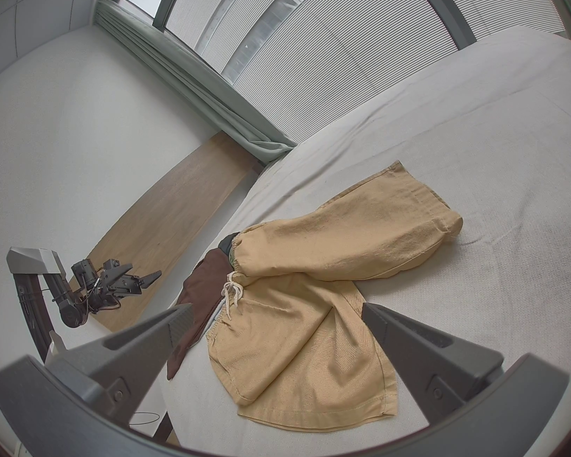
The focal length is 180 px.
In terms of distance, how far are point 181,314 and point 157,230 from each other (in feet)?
3.297

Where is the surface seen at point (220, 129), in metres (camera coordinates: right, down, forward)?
(-0.503, -0.773, 1.244)

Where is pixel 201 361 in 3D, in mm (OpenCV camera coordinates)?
(-192, 316, 349)

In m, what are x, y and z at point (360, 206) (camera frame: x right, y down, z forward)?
(0.135, -0.038, 0.313)

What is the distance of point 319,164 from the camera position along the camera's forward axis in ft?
2.075

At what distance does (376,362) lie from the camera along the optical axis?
0.146m

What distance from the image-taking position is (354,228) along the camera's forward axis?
0.295 m

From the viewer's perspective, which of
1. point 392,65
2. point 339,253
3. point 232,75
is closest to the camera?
point 339,253

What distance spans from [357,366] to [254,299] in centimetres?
25.5

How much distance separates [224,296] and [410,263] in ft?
1.457

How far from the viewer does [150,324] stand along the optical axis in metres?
0.061

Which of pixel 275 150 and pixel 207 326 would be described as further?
pixel 275 150

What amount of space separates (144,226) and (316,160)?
36.71 inches

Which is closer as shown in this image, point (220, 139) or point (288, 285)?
point (288, 285)

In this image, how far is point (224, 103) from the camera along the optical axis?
3.477ft

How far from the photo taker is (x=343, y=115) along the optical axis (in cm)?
97.9

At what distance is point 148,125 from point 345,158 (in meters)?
1.269

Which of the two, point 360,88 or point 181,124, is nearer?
point 360,88

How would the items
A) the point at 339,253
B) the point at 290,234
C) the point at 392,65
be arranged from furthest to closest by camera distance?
1. the point at 392,65
2. the point at 290,234
3. the point at 339,253

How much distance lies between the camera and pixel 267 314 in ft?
1.047

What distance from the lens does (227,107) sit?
1.075 meters

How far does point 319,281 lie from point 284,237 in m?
0.161

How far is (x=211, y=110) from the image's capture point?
1.081 m
